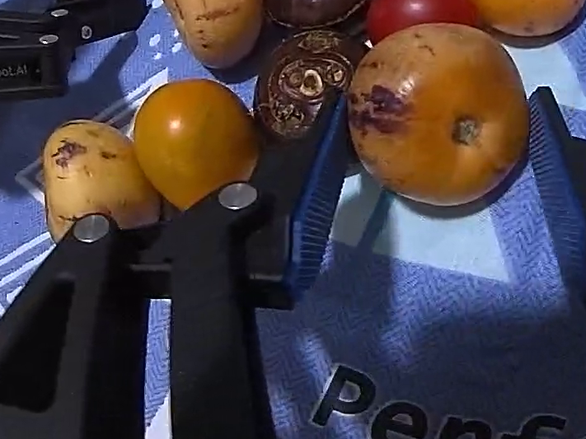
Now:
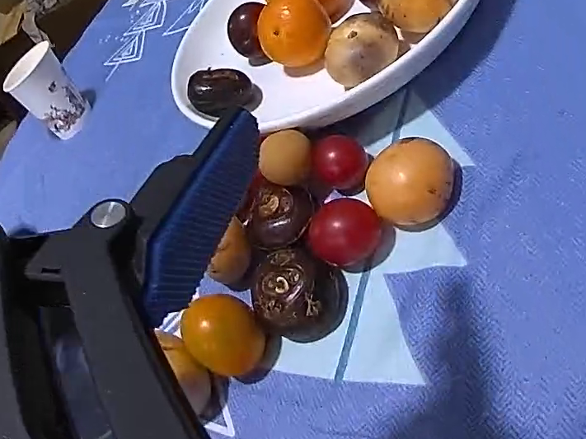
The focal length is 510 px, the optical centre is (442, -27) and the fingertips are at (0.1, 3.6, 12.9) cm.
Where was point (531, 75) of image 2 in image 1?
out of view
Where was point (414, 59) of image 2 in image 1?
out of view
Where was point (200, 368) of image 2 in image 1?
[149, 191]
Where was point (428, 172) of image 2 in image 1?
out of view
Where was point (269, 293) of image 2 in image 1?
[289, 93]
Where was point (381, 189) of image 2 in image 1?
out of view
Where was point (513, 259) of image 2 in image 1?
out of view
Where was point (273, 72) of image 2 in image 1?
out of view
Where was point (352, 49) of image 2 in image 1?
out of view
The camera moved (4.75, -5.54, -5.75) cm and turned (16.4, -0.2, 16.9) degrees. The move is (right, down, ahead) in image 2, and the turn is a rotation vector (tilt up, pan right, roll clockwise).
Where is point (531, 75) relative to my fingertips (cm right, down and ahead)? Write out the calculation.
In image 1: out of view, so can't triangulate
Estimated depth: about 24.9 cm
Right of the camera: about 4.5 cm
Down from the camera: about 5.1 cm
Offset = (right, down, depth) - fingertips = (4.5, 5.1, 24.9) - (0.1, 3.6, 12.9) = (4.4, 1.5, 12.0) cm
Between the fingers? no
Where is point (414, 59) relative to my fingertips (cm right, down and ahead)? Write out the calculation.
In image 1: out of view, so can't triangulate
Estimated depth: about 24.5 cm
Right of the camera = (x - centre x) * depth / focal length = (414 - 442) * 24.5 / 510 = -1.3 cm
Down from the camera = (y - centre y) * depth / focal length = (59 - (-27)) * 24.5 / 510 = 4.1 cm
Offset = (right, down, depth) - fingertips = (-1.3, 4.1, 24.5) - (0.1, 3.6, 12.9) = (-1.4, 0.5, 11.6) cm
Between the fingers? no
